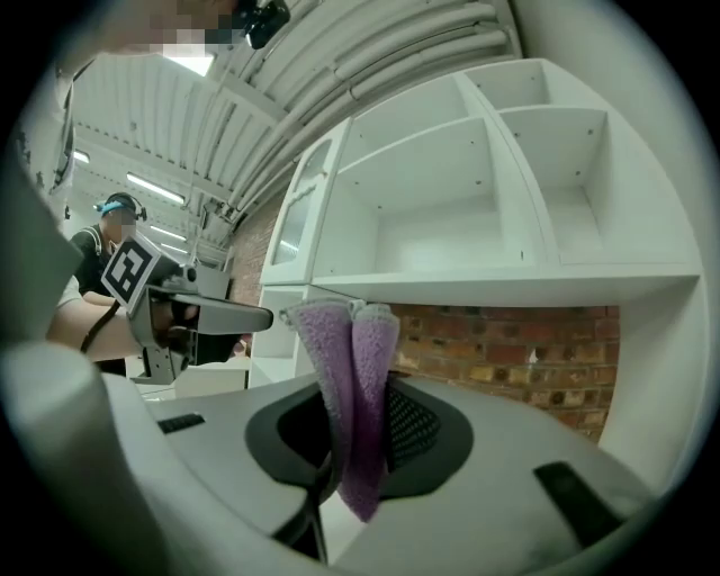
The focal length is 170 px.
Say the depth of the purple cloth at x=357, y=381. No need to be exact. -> 0.08 m
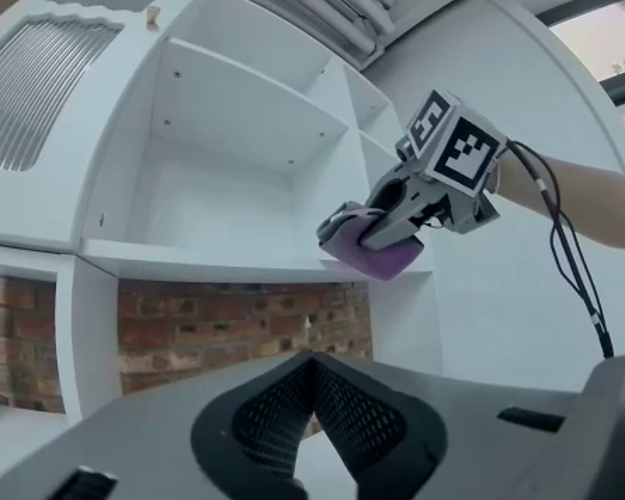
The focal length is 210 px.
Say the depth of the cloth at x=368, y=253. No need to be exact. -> 0.27 m
